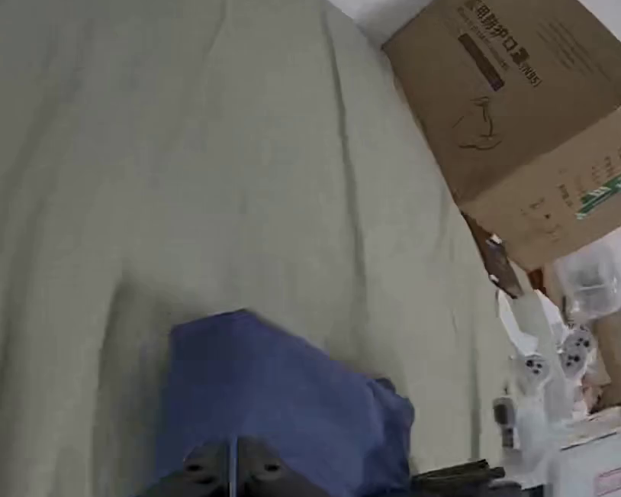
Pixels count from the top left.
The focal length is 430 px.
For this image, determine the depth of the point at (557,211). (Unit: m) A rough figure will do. about 0.94 m
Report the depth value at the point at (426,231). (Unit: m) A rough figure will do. about 0.64 m
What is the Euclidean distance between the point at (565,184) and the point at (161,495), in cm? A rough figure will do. about 100 cm
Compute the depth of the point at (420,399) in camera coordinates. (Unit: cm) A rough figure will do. about 41 cm
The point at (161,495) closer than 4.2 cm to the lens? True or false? false
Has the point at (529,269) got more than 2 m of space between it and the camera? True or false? false
